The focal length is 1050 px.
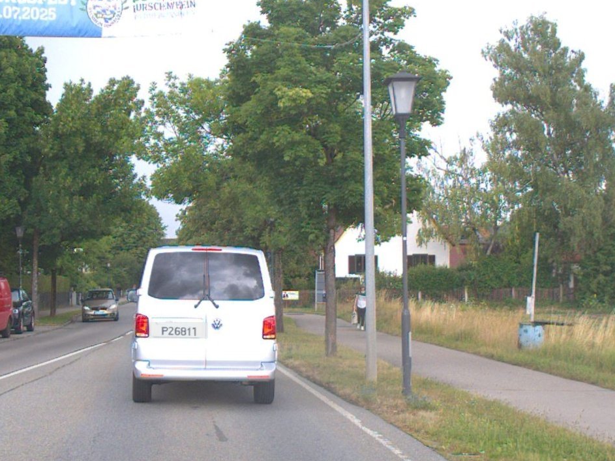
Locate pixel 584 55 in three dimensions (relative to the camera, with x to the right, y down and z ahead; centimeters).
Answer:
(1714, -1039, 6767)

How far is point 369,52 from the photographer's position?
68.6 ft

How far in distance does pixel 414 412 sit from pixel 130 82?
34.7 metres

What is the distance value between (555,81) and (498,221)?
8.99m

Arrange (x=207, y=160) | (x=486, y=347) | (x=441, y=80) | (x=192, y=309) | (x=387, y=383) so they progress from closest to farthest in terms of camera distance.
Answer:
(x=192, y=309), (x=387, y=383), (x=441, y=80), (x=486, y=347), (x=207, y=160)

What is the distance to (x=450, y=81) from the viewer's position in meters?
22.6

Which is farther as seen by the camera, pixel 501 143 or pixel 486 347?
pixel 501 143

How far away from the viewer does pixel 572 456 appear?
980 cm

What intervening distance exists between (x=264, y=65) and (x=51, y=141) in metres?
25.0

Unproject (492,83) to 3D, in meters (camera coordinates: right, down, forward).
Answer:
(11.32, -8.58, 66.50)

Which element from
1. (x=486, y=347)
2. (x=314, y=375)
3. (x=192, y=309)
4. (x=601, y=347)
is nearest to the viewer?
(x=192, y=309)

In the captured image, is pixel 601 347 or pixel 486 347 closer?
pixel 601 347

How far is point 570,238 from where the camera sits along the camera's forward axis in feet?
206

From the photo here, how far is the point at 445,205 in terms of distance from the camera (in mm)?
69248

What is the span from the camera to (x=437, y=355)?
25409 mm

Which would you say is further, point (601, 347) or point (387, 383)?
point (601, 347)

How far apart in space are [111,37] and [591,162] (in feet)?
171

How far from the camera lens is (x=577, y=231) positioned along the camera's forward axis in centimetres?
6274

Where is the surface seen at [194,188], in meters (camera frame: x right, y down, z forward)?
(-3.62, -1.30, 33.66)

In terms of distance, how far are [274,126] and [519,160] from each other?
4708 cm

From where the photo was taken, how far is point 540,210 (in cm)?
6620

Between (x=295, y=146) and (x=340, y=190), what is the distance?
1.22 meters

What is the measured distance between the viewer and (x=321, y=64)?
20475 mm
